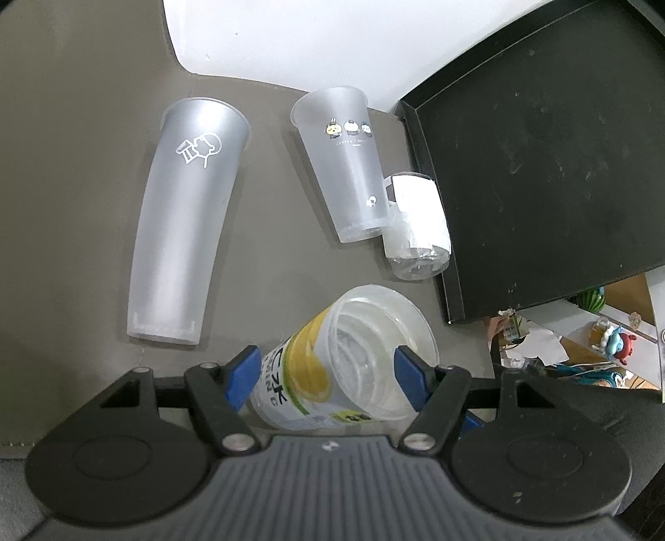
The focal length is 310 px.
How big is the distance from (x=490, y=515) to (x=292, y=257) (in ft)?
0.872

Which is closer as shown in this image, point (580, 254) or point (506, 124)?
point (580, 254)

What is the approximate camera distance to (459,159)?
1.238ft

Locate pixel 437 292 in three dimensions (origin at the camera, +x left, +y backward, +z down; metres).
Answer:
(-0.127, -0.348, 0.016)

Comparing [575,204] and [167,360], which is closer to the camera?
[167,360]

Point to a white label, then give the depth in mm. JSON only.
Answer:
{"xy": [418, 227], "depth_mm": 289}

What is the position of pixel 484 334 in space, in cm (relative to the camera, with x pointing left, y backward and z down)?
(-20.4, -36.8, 7.4)

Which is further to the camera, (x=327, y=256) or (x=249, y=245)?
(x=327, y=256)

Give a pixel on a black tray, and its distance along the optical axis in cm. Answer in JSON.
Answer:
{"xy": [540, 167], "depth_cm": 28.0}

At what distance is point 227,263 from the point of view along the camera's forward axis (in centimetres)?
25.8

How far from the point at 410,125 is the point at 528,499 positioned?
1.558 ft

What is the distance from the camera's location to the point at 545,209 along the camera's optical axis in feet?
0.900

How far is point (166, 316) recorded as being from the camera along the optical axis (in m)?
0.177

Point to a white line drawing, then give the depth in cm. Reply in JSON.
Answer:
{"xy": [205, 145], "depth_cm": 20.6}

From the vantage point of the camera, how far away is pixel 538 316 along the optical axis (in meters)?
0.325

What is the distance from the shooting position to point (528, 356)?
3.119ft

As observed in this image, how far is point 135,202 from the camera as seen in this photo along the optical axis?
229 millimetres

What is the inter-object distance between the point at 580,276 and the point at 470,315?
0.437 feet

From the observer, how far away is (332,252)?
0.309 m

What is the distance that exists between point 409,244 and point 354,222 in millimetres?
56
